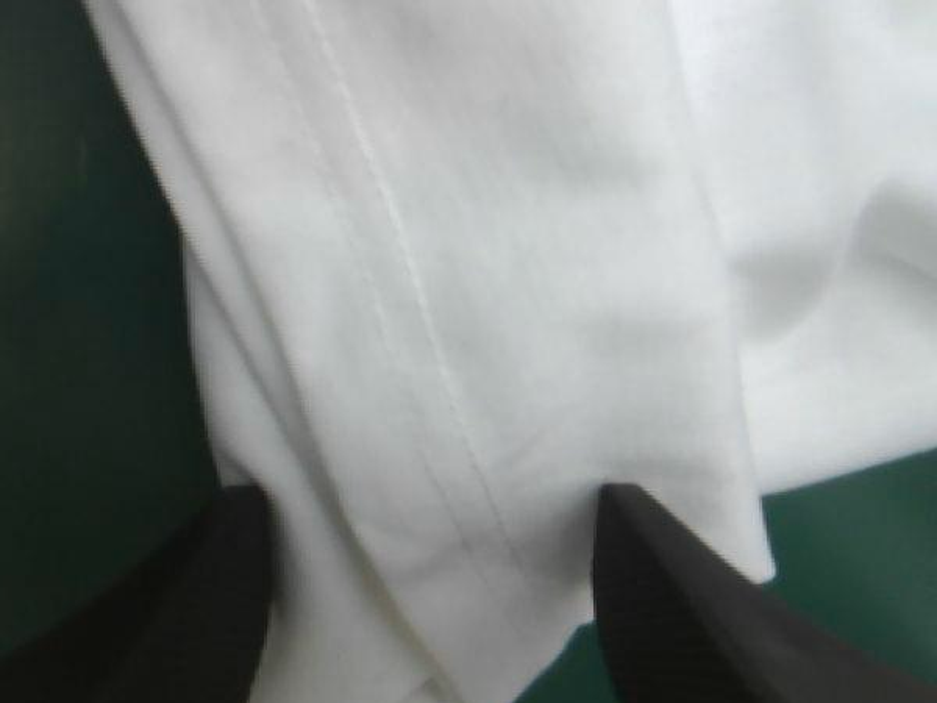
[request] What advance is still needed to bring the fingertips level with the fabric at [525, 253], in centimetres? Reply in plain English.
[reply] Counting only the direction the gripper points, the fabric at [525, 253] is ahead of the jaw tips by 0.6 centimetres.
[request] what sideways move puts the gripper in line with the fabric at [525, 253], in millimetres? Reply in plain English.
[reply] For the fingers to line up with the fabric at [525, 253], the hand should shift 12 millimetres right.
